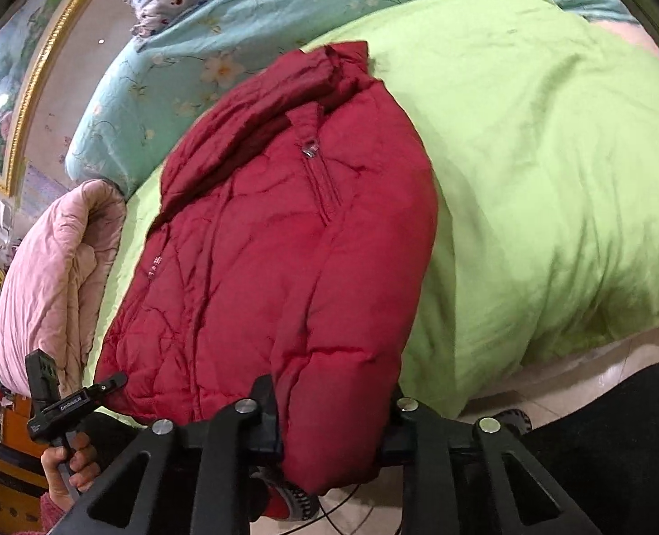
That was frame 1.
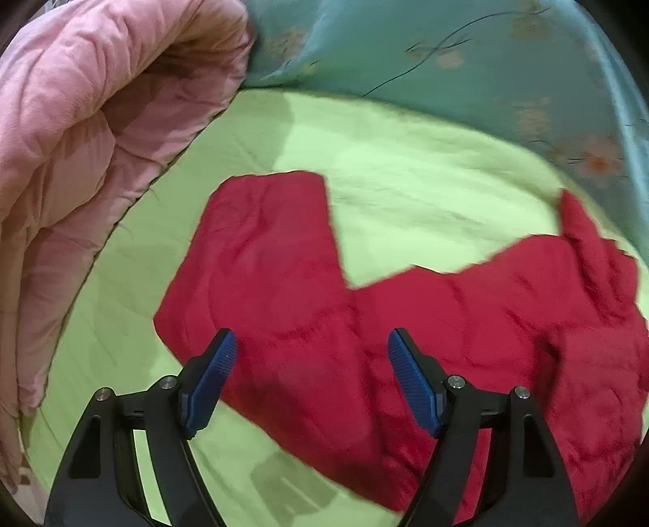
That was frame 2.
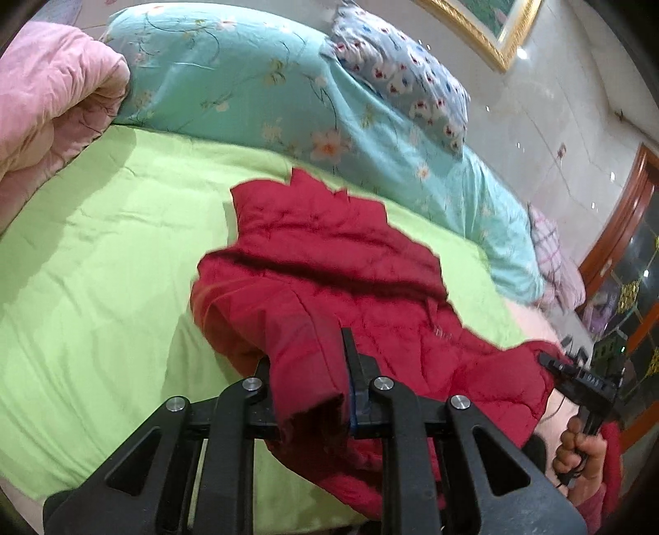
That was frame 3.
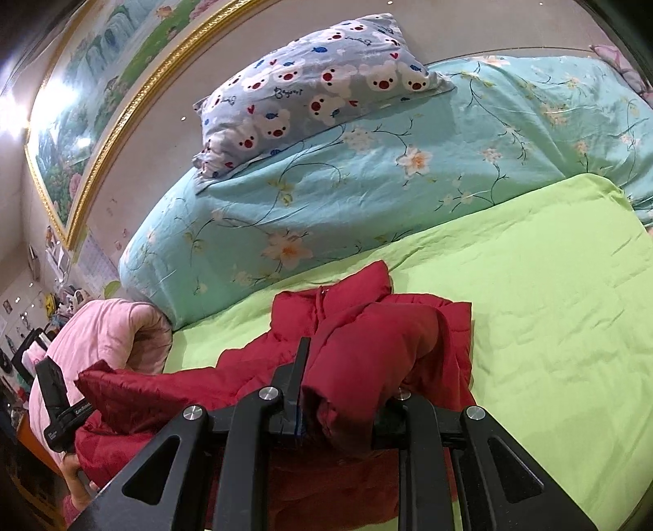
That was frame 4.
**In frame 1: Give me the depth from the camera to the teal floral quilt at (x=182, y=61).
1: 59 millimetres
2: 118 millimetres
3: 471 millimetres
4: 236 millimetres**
3

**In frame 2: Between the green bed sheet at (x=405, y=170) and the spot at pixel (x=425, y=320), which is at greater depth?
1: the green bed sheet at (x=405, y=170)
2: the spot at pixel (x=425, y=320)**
1

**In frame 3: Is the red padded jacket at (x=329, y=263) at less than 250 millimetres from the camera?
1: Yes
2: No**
2

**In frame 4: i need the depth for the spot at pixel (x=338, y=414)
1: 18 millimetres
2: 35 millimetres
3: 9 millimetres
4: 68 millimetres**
4

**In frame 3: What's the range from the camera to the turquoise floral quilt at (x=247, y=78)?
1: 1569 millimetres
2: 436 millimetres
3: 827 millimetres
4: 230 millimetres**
2

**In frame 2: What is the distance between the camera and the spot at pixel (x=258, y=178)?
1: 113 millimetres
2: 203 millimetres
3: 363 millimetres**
2

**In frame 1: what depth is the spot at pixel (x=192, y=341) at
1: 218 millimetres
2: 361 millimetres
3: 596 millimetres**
1

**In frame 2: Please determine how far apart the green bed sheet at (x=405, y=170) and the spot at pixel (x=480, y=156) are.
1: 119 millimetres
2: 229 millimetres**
1

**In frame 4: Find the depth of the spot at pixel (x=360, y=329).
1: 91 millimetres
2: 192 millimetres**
1

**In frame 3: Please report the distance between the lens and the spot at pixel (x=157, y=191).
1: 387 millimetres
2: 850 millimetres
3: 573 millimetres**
1

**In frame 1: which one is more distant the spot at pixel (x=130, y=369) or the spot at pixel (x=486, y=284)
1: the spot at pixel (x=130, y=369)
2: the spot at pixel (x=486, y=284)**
1

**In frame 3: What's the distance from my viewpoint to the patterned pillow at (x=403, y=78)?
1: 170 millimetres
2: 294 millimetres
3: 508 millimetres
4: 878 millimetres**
3

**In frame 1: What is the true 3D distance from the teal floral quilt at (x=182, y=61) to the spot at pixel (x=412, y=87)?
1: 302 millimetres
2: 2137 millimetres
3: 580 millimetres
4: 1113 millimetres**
3

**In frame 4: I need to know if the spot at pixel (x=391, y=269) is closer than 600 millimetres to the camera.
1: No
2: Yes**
2

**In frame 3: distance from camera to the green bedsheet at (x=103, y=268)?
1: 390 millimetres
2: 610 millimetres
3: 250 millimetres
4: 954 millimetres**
3

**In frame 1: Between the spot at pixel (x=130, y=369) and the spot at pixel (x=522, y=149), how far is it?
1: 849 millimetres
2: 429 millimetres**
2

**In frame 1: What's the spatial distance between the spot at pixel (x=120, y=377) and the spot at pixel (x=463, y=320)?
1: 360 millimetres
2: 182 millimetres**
1

